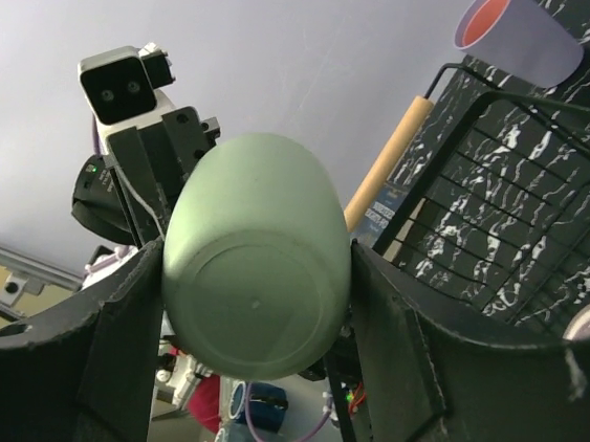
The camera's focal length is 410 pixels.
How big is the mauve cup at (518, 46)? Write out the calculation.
Real size ≈ 14.4 cm
Endpoints: (472, 2), (558, 83)
Size in the image = √((558 - 472)² + (83 - 2)²) = 118 px
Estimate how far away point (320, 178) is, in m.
0.144
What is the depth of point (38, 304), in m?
0.864
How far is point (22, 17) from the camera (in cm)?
70.1
